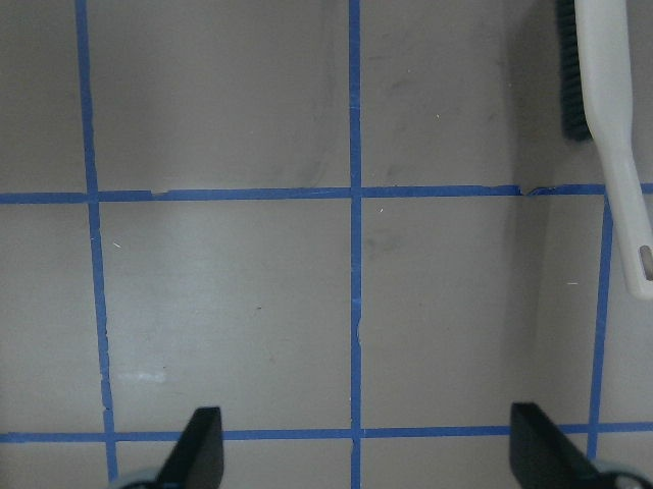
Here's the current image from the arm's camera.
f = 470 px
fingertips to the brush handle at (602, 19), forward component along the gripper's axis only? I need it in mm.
230mm
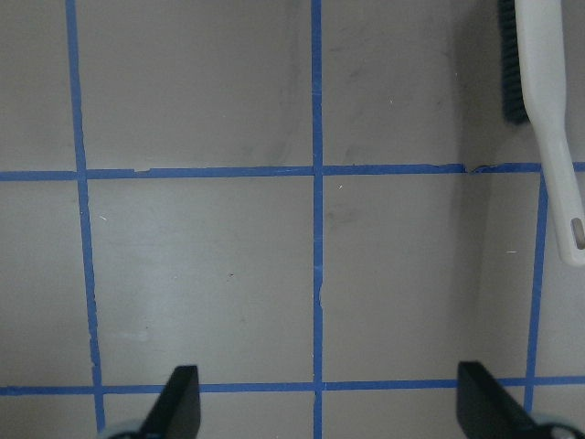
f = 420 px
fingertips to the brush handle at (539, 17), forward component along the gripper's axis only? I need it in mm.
230mm
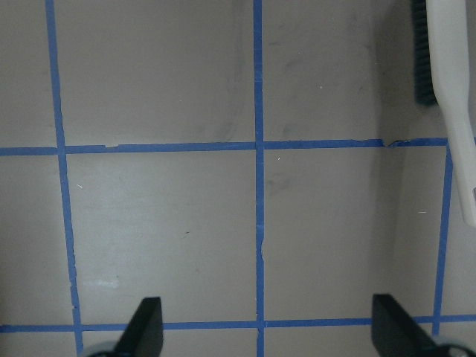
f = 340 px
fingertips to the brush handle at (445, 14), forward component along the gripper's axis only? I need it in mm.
213mm
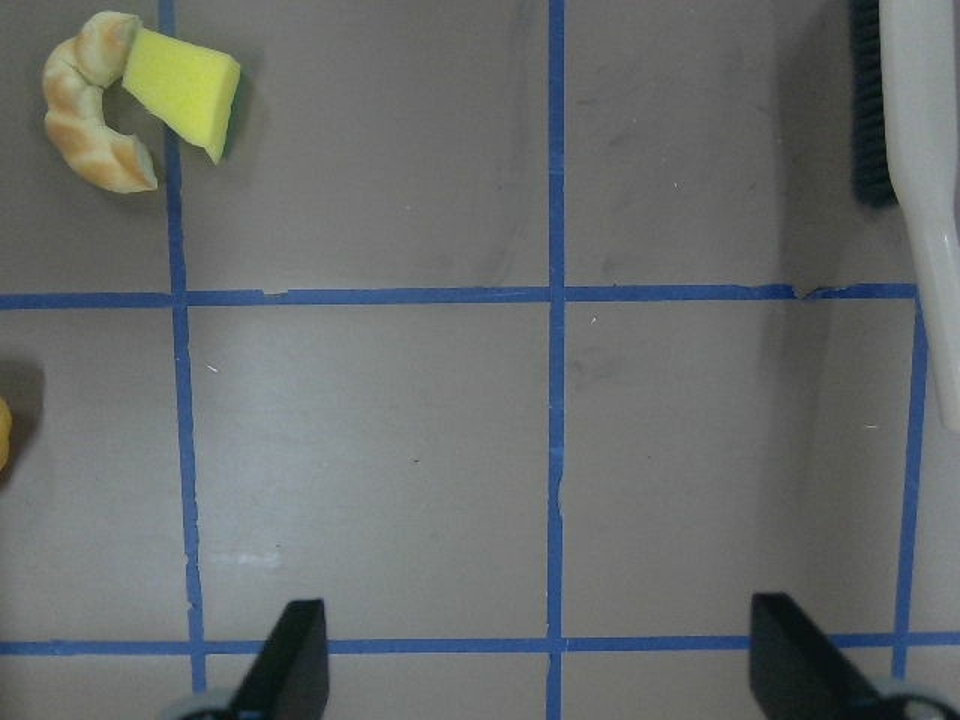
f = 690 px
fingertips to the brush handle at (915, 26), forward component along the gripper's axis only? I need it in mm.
238mm
